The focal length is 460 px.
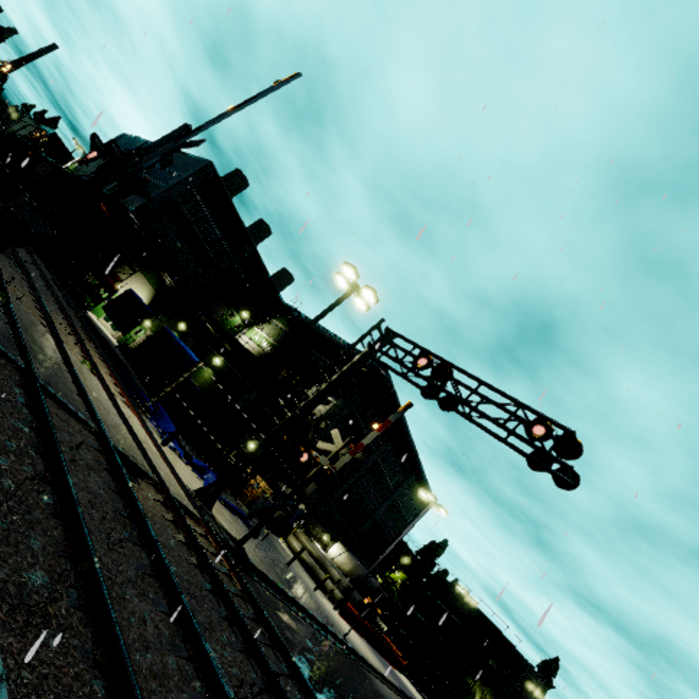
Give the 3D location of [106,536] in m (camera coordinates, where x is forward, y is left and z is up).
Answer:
(6.58, 3.48, -2.65)

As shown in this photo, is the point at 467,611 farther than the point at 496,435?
Yes

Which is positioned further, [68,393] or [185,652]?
[68,393]

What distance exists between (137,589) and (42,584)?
205cm

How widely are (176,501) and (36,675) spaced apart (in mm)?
8801

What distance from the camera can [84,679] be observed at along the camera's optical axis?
3974 millimetres

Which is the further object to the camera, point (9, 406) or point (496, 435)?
point (496, 435)

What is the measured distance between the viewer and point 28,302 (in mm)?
13820

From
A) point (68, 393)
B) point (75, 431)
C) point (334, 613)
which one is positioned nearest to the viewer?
point (75, 431)

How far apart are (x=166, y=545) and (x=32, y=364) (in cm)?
433

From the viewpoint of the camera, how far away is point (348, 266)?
61.0 feet

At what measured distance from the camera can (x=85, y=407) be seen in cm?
1041

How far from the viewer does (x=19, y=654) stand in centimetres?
365

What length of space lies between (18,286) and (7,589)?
1332 centimetres

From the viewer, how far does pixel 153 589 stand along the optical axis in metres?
6.71

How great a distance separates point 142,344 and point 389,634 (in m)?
62.2

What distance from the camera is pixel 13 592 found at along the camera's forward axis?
4085 millimetres

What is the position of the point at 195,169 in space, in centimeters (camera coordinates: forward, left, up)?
(3747, 1285, 1501)

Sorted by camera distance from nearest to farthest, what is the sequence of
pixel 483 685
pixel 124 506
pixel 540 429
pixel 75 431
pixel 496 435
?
pixel 124 506 < pixel 75 431 < pixel 540 429 < pixel 496 435 < pixel 483 685

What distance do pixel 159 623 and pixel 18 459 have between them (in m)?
2.80

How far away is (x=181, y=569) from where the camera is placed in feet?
29.1

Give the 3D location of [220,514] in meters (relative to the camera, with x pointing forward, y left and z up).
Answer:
(16.90, 4.73, -5.98)

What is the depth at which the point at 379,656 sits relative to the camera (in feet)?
121
